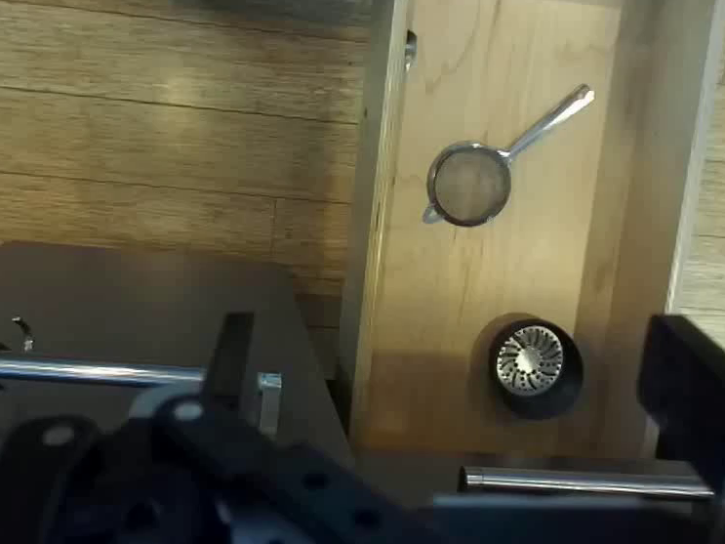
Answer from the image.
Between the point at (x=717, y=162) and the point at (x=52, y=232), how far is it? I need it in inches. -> 40.6 inches.
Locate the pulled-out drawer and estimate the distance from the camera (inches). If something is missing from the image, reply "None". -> (x=527, y=27), 25.3 inches
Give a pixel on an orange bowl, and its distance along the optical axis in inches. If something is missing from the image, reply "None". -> None
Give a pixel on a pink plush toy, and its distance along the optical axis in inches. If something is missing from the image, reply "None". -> None
